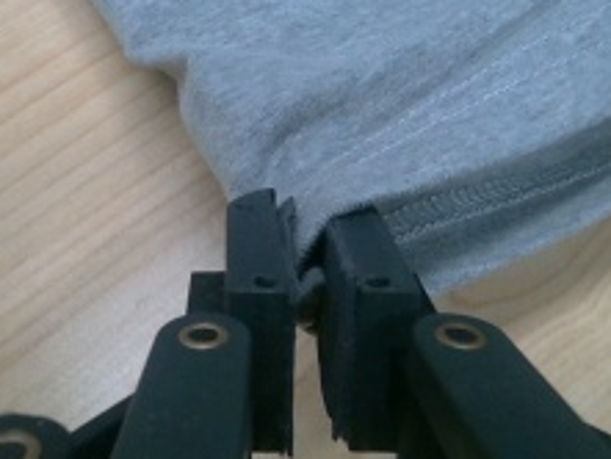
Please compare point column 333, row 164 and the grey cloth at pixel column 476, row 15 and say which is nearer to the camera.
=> Point column 333, row 164
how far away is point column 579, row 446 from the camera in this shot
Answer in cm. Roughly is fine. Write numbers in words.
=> Six centimetres
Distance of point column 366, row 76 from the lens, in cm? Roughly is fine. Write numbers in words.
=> Sixteen centimetres
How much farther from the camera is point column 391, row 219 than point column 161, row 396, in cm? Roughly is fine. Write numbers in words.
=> Seven centimetres
